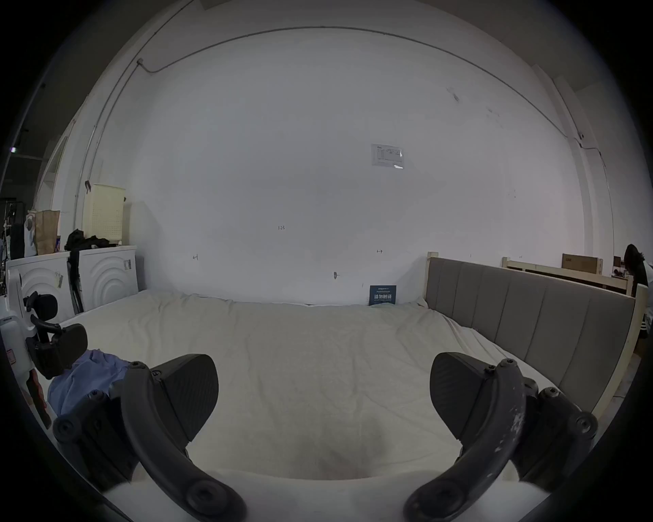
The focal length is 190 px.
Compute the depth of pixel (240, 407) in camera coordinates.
32.8 cm
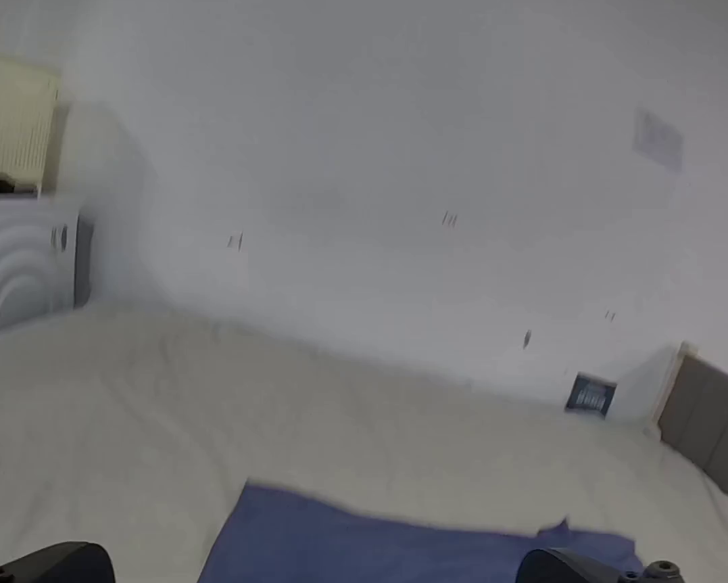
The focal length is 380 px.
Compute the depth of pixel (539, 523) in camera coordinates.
50.9 cm
